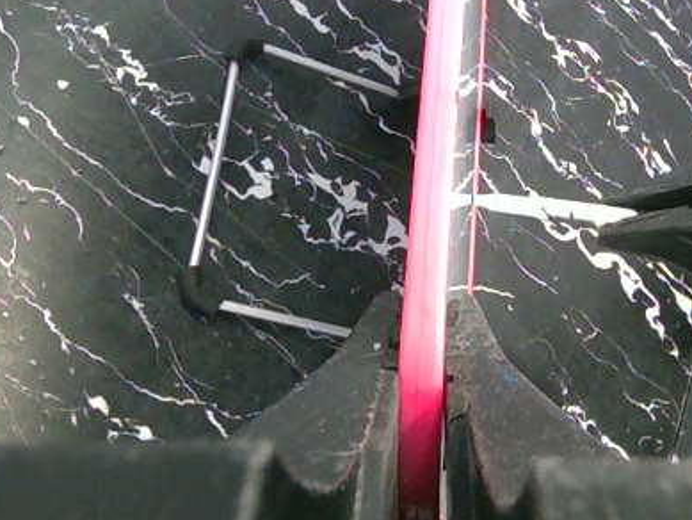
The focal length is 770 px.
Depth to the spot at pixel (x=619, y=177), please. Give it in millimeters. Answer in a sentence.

The spot at pixel (x=619, y=177) appears at a camera distance of 562 mm.

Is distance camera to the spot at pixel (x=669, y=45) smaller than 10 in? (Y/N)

N

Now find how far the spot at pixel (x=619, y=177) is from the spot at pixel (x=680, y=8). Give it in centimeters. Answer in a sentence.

The vector from the spot at pixel (x=680, y=8) to the spot at pixel (x=619, y=177) has a length of 25.7 cm.

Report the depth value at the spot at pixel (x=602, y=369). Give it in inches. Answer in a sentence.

The spot at pixel (x=602, y=369) is at a depth of 19.1 in.

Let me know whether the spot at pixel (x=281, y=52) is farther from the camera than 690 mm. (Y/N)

N

